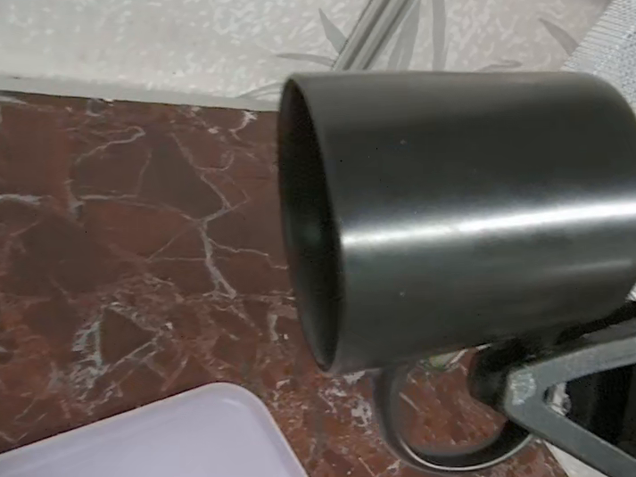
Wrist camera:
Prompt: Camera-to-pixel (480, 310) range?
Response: The camera is 165mm from pixel (480, 310).

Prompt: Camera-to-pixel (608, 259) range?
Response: The camera is 164mm from pixel (608, 259).

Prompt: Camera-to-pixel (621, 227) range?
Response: The camera is 162mm from pixel (621, 227).

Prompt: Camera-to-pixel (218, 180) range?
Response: The camera is 647mm from pixel (218, 180).

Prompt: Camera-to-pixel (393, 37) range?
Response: The camera is 824mm from pixel (393, 37).

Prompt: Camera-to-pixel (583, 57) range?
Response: The camera is 582mm from pixel (583, 57).

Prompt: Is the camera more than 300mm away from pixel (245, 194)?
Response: Yes

